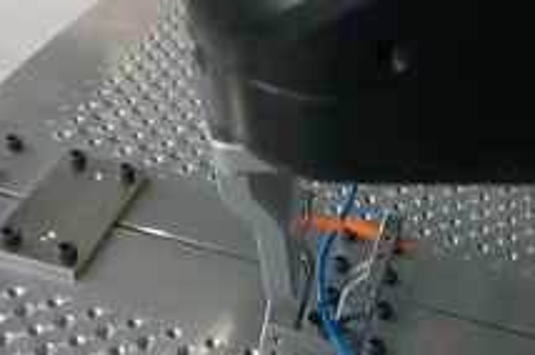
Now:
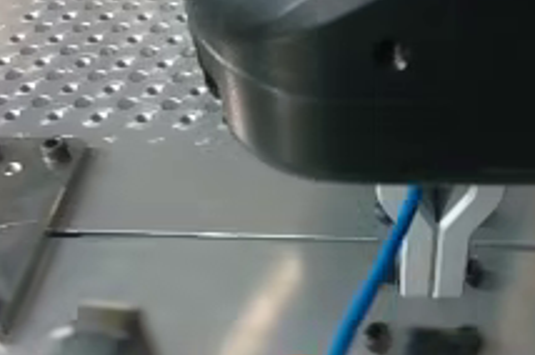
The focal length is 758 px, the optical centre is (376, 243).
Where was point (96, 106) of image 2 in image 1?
[154, 152]
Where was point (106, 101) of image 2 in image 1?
[162, 151]
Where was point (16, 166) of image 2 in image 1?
[98, 176]
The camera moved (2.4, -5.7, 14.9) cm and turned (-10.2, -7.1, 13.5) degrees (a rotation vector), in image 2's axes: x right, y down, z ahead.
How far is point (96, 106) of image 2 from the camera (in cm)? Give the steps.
Same point in image 1: (154, 152)
Lens distortion: small
Corrected for the turn = (154, 152) rotated by (10.2, 7.1, -13.5) degrees = (216, 61)
Disparity in x = 216 - 96 = 120 px
Pixels from centre = 216 - 376 = -160 px
Depth = (focal length * move right - pixels from centre * move ahead) / disparity = (758 * 2.4 - (-160) * 14.9) / 120 = (1819.2 - (-2384)) / 120 = 4203.2 / 120 = 35.0 cm
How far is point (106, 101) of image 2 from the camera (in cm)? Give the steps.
Same point in image 1: (162, 151)
Lens distortion: small
Corrected for the turn = (162, 151) rotated by (10.2, 7.1, -13.5) degrees = (223, 58)
Disparity in x = 223 - 106 = 117 px
Pixels from centre = 223 - 376 = -153 px
Depth = (focal length * move right - pixels from centre * move ahead) / disparity = (758 * 2.4 - (-153) * 14.9) / 117 = (1819.2 - (-2279.7)) / 117 = 4098.9 / 117 = 35.0 cm
